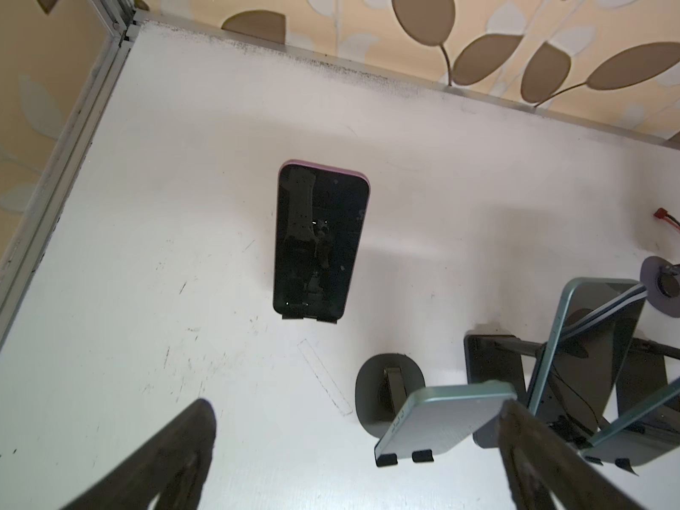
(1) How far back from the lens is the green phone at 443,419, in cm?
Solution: 19.2
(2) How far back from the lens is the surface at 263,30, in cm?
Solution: 44.3
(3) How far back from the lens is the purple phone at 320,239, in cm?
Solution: 24.5
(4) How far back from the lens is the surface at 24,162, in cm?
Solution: 36.6
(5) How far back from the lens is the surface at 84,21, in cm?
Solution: 41.2
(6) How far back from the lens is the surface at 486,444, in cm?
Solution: 30.9
